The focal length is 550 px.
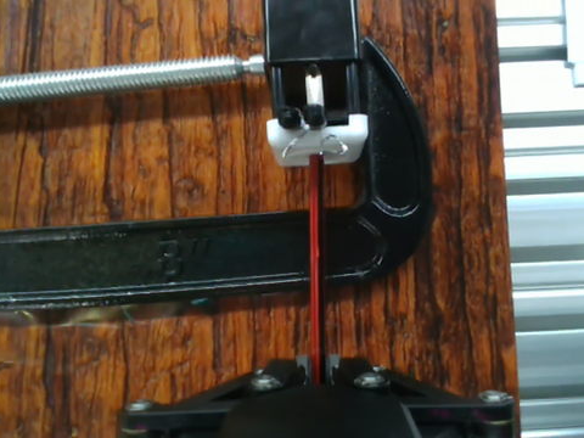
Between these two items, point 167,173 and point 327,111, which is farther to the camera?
point 167,173

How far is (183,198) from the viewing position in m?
0.327

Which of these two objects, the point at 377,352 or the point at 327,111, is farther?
the point at 377,352

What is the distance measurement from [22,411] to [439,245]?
0.842 ft

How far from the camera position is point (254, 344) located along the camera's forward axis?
0.320 meters

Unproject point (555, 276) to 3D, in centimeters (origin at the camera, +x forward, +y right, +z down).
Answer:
(31.4, 15.4, 3.4)

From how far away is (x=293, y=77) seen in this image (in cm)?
24.8

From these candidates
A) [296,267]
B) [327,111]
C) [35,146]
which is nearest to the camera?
[327,111]

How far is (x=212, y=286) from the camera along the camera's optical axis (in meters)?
0.312

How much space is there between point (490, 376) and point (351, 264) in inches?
4.09

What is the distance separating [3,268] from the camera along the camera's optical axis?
1.040 ft

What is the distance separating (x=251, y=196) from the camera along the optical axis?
1.067 ft

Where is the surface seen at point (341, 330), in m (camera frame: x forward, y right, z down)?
(0.318, 0.029, 0.064)

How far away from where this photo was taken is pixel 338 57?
0.801 ft

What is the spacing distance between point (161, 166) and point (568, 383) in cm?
26.9

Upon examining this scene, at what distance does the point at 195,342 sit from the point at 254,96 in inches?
5.81

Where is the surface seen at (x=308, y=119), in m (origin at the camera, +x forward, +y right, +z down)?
(0.236, 0.007, -0.043)

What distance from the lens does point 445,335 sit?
314 millimetres

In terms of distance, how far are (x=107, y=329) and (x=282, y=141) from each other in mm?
163

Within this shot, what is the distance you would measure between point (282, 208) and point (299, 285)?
4.7cm

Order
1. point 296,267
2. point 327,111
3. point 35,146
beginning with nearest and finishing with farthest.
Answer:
point 327,111
point 296,267
point 35,146

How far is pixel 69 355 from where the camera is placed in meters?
0.325

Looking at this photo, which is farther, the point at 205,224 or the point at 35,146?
the point at 35,146
